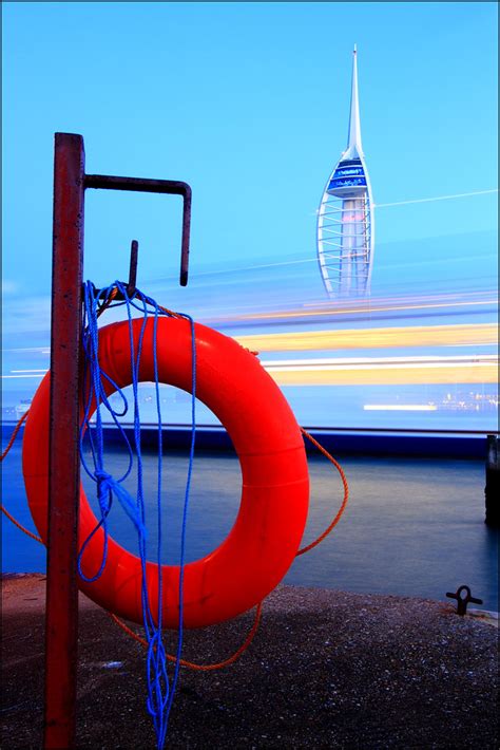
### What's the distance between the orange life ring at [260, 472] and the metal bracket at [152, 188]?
0.73 metres

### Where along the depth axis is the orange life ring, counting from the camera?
2.68 metres

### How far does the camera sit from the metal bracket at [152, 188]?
2.52 metres

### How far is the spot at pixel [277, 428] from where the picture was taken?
2.68 metres

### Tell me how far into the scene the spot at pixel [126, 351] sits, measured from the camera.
2.65 metres

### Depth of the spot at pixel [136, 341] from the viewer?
2.64 metres

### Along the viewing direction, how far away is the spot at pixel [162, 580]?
2.78 metres

